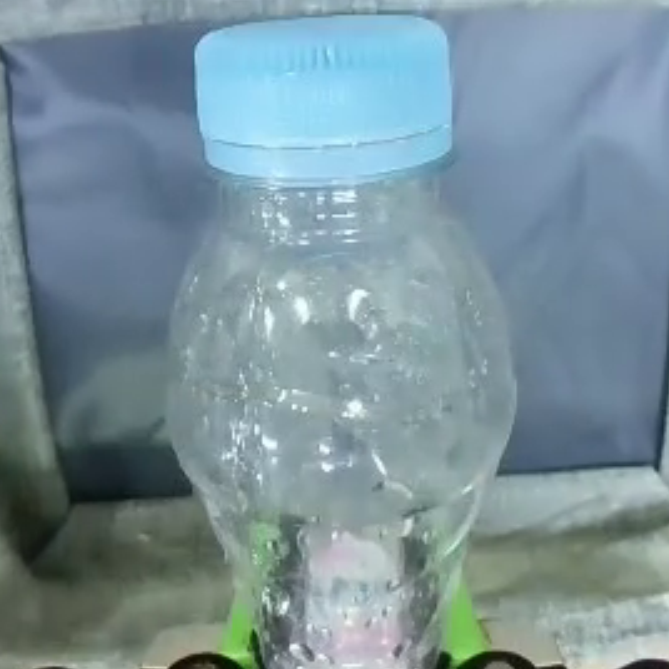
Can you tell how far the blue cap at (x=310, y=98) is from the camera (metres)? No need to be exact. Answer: 0.09
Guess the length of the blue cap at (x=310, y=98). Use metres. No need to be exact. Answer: 0.03
